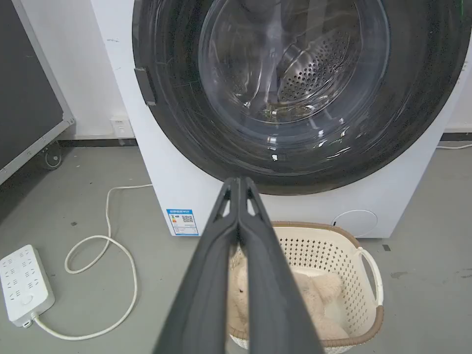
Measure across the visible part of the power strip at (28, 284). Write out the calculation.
Physical span ~ 11.2 cm
Opposite edges: (3, 294), (47, 278)
Span in the image = sqrt((47 - 3)**2 + (294 - 278)**2) = 47 px
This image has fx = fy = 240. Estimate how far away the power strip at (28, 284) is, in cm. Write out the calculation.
Distance from the camera = focal length * physical span / span in the image = 240 * 11.2 / 47 = 57.2 cm
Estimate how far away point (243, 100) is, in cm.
46.7
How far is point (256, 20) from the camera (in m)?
0.39
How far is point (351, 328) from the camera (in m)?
0.46
